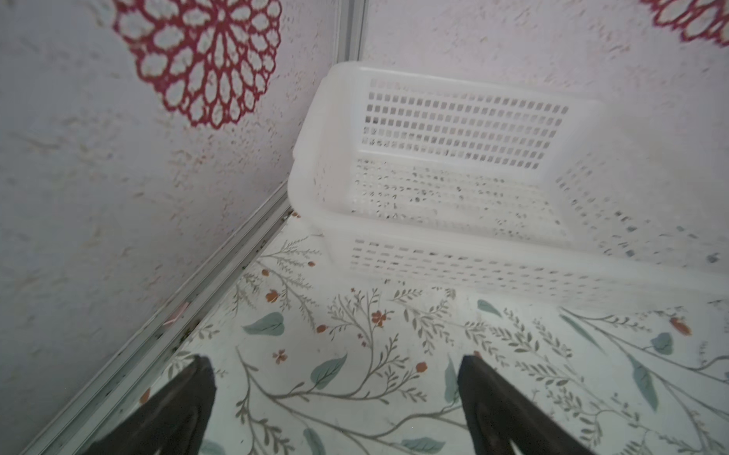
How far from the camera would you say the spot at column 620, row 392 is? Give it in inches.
9 inches
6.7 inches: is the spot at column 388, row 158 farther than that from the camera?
yes
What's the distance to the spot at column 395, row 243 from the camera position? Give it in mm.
157 millimeters
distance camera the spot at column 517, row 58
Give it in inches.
14 inches
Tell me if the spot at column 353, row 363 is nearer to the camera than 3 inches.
no
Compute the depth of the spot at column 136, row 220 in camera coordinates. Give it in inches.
8 inches
